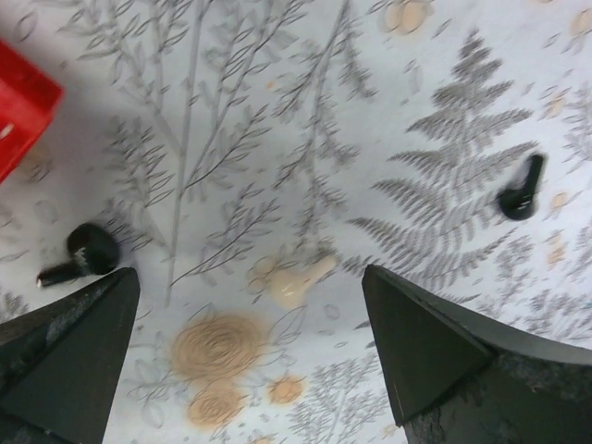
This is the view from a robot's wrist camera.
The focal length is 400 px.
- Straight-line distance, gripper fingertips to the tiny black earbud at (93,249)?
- 5.6 centimeters
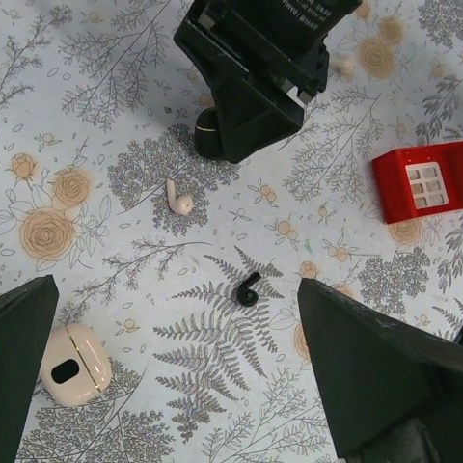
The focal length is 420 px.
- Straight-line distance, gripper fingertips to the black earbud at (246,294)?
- 19.5 centimeters
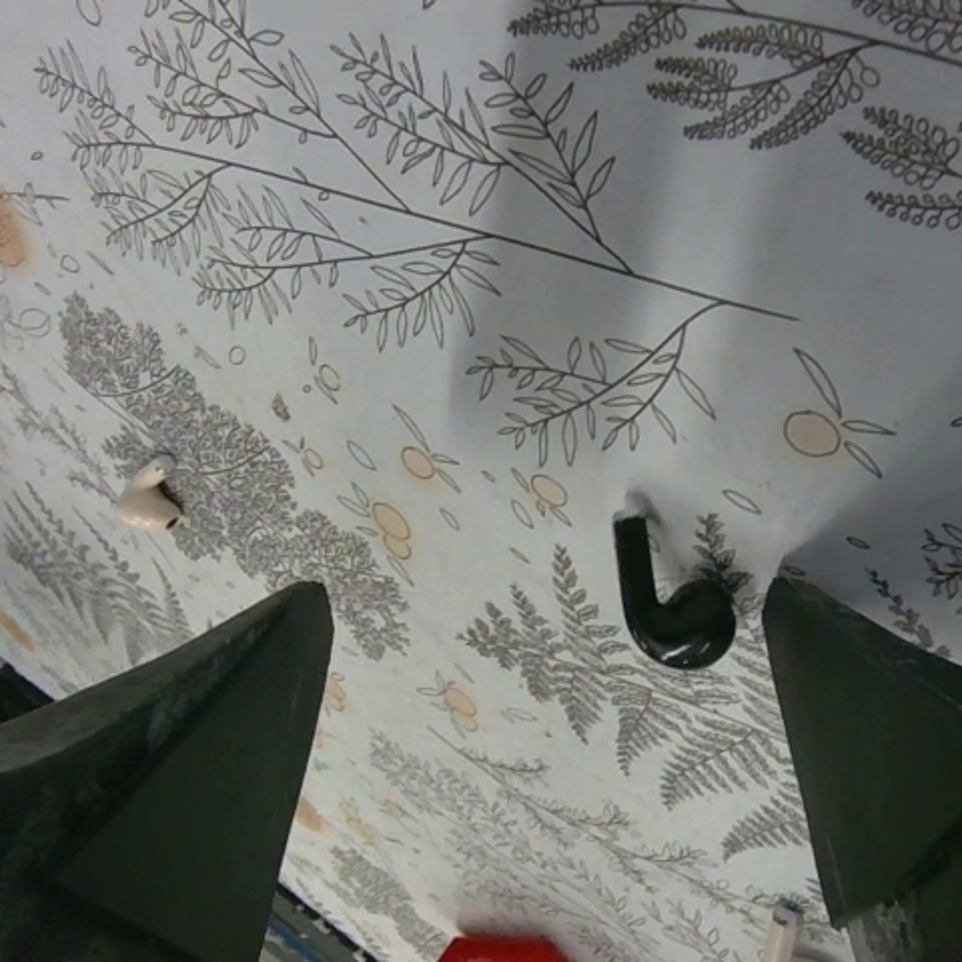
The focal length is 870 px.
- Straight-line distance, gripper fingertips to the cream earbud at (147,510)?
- 16.2 centimeters
